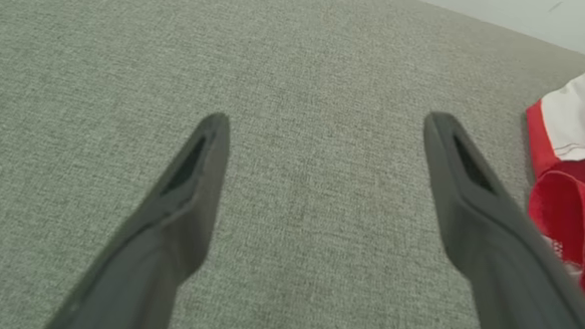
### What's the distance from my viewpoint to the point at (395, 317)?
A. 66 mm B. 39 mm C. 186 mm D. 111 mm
C. 186 mm

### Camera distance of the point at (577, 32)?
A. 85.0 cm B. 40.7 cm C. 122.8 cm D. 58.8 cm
D. 58.8 cm

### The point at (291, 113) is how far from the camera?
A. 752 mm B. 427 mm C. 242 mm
C. 242 mm

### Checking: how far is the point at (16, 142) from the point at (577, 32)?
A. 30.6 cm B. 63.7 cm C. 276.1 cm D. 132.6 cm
B. 63.7 cm

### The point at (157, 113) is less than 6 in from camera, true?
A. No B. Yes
A. No

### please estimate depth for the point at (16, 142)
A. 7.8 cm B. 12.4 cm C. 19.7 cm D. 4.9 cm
C. 19.7 cm

